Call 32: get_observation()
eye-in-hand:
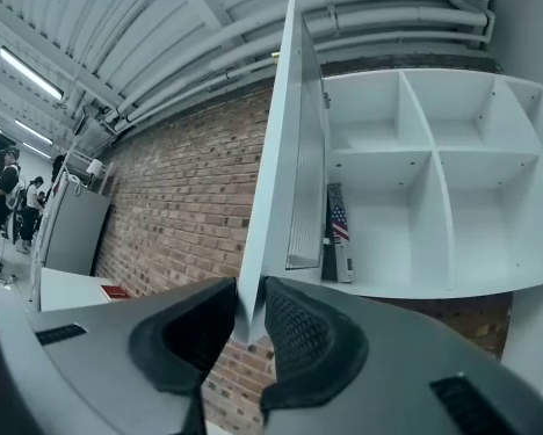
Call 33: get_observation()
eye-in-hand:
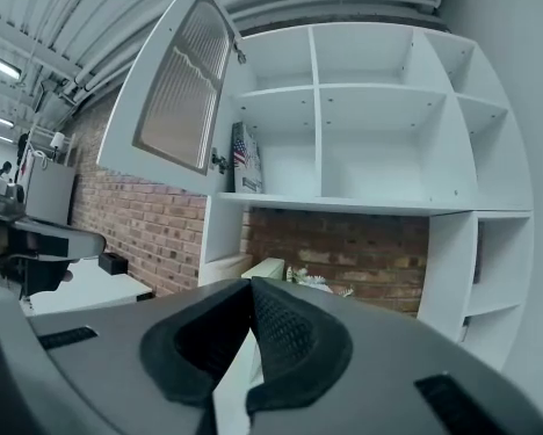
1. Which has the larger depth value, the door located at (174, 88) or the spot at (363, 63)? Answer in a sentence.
Out of the door located at (174, 88) and the spot at (363, 63), the one further from the camera is the spot at (363, 63).
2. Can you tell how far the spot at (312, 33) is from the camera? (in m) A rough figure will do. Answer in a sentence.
The z-distance from the camera to the spot at (312, 33) is 0.4 meters.
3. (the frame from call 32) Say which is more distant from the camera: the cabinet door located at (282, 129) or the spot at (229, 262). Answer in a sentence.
Out of the cabinet door located at (282, 129) and the spot at (229, 262), the one further from the camera is the spot at (229, 262).
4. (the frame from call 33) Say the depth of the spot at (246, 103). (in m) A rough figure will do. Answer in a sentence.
Relative to the camera, the spot at (246, 103) sits at a depth of 0.5 meters.
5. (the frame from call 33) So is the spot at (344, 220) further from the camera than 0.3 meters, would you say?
yes
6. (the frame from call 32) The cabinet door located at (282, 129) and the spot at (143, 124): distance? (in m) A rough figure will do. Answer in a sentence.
Going straight from the cabinet door located at (282, 129) to the spot at (143, 124) covers 2.7 meters.
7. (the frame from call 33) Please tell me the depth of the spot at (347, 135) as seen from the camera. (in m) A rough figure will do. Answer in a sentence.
Looking through the camera, the spot at (347, 135) is about 0.6 meters away.
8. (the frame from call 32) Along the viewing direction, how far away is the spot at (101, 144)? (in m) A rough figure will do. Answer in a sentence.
The camera sees the spot at (101, 144) at a depth of 2.3 meters.
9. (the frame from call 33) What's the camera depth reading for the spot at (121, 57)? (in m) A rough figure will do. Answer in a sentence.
The camera is separated from the spot at (121, 57) by 0.8 meters.
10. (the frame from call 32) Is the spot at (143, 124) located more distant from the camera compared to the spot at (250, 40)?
yes
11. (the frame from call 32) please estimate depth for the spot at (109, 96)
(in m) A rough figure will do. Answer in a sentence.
The depth of the spot at (109, 96) is 1.4 meters.
